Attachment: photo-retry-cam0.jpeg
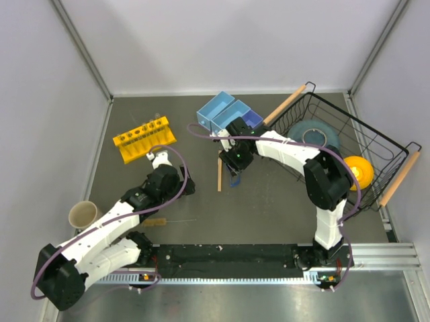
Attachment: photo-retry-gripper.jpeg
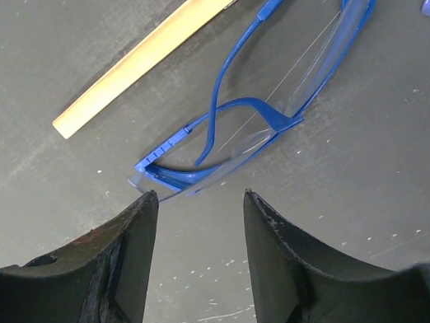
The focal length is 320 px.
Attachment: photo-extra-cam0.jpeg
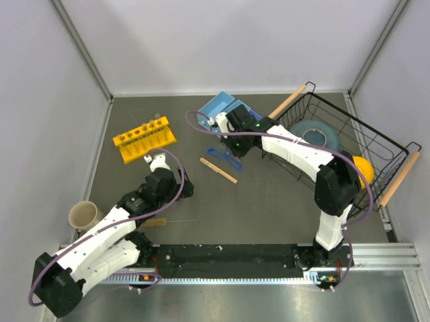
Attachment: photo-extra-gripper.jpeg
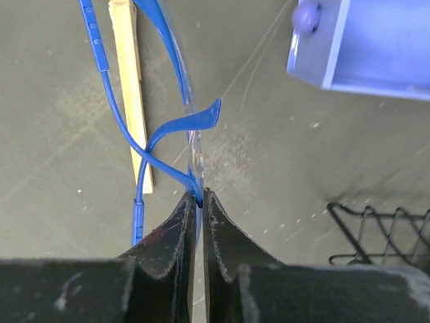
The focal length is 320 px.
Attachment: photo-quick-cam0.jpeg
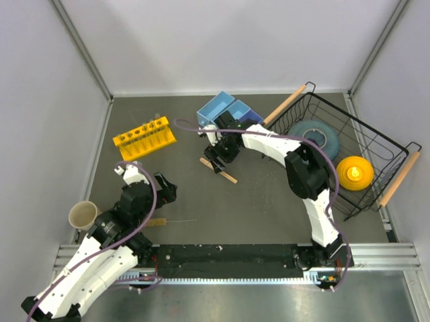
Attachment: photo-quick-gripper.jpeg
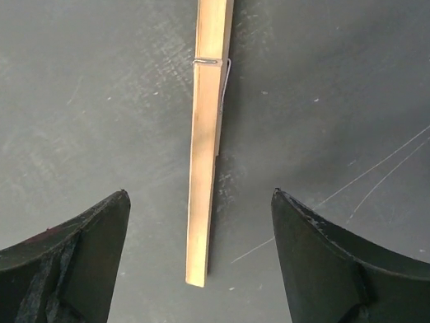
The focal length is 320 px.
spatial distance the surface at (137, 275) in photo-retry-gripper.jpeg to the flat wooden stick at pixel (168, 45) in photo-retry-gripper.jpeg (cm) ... 10.0
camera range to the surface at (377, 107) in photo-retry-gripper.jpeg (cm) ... 16.5
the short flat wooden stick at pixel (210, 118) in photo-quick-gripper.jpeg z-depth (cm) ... 15.0
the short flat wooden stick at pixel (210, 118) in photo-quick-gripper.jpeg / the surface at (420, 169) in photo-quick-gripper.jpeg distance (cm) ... 10.4
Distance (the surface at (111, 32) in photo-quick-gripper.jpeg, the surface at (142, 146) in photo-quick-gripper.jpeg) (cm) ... 6.2
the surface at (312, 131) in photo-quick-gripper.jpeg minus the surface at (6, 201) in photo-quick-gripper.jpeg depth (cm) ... -6.4
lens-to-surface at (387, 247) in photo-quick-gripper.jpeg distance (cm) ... 17.7
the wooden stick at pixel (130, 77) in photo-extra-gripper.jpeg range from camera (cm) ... 22.1
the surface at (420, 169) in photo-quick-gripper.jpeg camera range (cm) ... 15.7
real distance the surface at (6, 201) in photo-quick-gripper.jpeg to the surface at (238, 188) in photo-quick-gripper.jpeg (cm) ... 16.6
